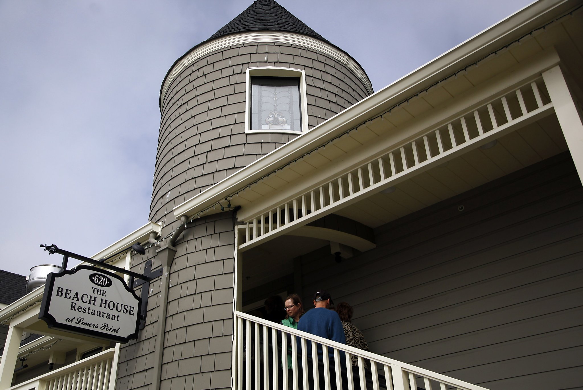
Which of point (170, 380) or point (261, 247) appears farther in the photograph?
point (261, 247)

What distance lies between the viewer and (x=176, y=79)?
8.13 m

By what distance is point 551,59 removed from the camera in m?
3.43

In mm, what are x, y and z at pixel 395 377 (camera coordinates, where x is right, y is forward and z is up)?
(734, 3379, -1290)

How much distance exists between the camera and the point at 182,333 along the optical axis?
5.34 metres

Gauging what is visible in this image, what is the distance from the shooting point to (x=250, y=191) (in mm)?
5215

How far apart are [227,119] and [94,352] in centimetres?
554

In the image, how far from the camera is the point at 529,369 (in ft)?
13.8

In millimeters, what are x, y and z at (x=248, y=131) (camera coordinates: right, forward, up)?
(-591, 6656, 888)

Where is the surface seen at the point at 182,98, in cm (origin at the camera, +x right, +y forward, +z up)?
(-173, 765, 153)

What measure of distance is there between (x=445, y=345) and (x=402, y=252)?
1.14 meters

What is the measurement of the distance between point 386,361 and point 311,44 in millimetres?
5791

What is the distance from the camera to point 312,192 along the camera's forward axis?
4.86 m

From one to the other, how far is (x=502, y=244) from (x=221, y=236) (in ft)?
9.98

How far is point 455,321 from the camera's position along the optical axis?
4.80 m

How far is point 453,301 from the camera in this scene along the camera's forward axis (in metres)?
4.89

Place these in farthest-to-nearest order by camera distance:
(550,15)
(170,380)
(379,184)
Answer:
1. (170,380)
2. (379,184)
3. (550,15)

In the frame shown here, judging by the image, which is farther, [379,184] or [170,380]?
[170,380]

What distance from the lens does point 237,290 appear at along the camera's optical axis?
5273 millimetres

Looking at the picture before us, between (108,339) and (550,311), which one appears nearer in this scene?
(550,311)

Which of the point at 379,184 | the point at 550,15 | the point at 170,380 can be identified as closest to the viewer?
the point at 550,15

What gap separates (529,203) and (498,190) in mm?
359

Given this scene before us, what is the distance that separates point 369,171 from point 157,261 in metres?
3.18
